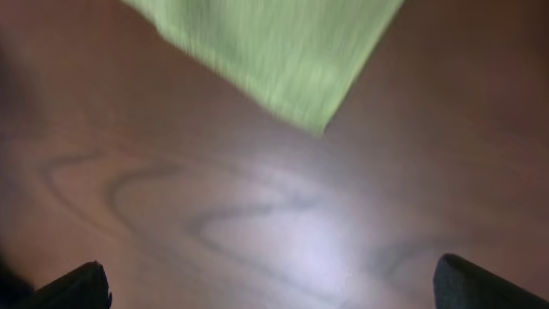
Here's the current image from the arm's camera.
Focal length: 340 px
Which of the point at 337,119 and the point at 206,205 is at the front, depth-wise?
The point at 337,119.
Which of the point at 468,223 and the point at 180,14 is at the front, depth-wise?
The point at 468,223.
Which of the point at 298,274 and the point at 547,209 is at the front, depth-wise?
The point at 547,209.
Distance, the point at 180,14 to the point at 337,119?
0.128 m.
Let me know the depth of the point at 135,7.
0.243 m.
